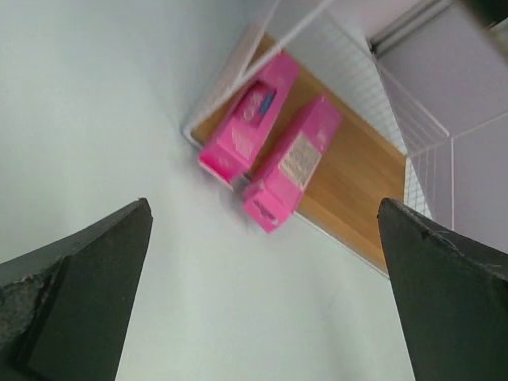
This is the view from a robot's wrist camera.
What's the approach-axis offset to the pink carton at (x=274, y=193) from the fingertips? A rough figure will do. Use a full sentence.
Only counting the approach direction, the pink carton at (x=274, y=193) is forward of the fingertip plane by 12 cm.
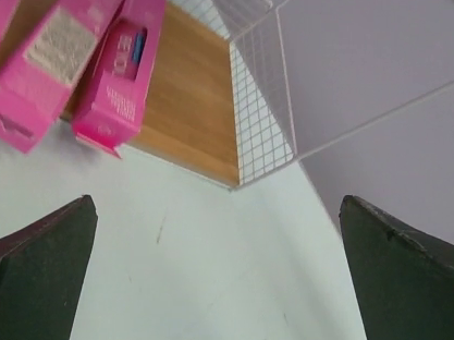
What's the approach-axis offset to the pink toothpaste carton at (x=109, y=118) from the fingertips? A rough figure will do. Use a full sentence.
Only counting the approach direction, the pink toothpaste carton at (x=109, y=118) is forward of the fingertip plane by 12 cm.
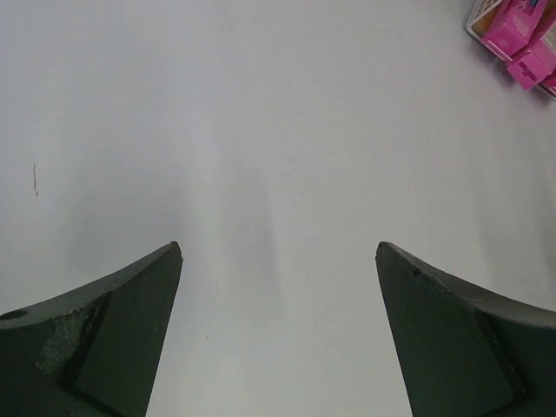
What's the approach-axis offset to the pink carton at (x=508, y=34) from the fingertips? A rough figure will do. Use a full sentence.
Only counting the approach direction, the pink carton at (x=508, y=34) is forward of the fingertip plane by 32 cm.
